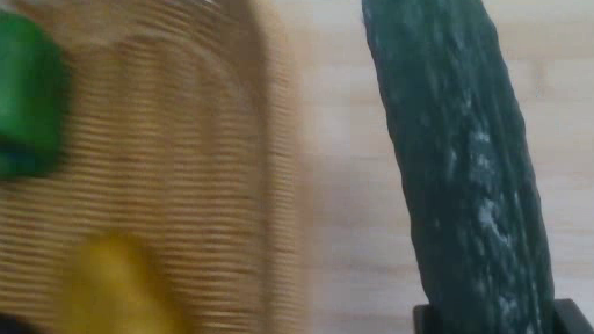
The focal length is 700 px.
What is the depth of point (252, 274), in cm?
37.2
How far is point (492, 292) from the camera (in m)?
0.15
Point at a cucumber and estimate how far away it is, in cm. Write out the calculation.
Pixel: (473, 239)
Opposite edges: (410, 212), (535, 184)
Size in the image = √((535 - 410)² + (212 - 184)²) = 128 px
True size ≈ 3.0 cm
Depth = focal length × true size / size in the image = 700 × 3.0 / 128 = 16.4 cm
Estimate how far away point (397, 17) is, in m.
0.16
